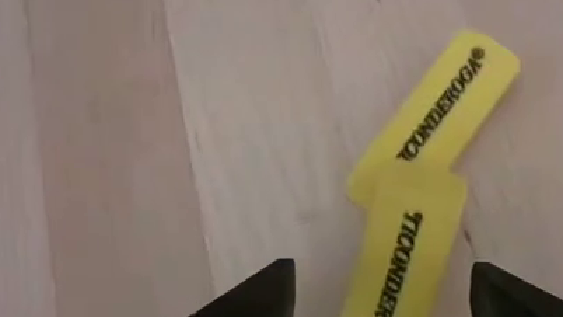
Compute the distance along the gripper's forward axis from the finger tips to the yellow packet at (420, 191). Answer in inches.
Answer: 0.6 in.
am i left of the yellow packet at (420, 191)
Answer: Yes.
